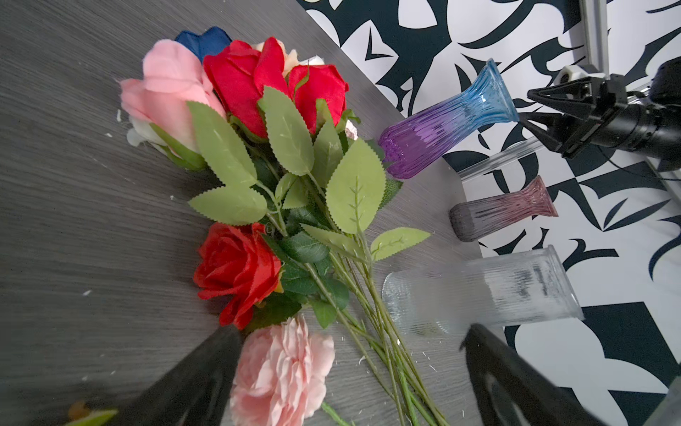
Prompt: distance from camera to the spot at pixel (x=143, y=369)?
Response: around 14.6 centimetres

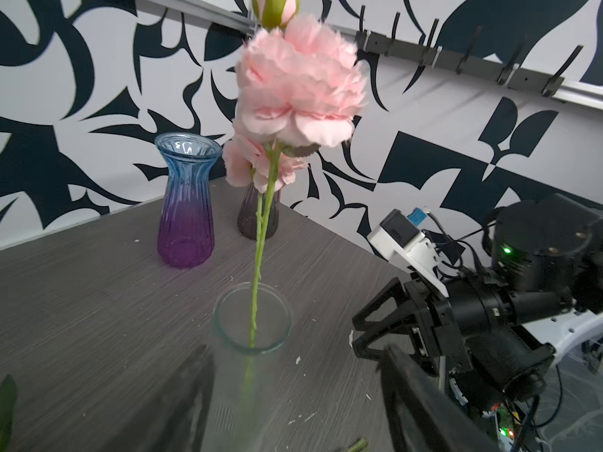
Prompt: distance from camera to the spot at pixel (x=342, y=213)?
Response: around 78.2 centimetres

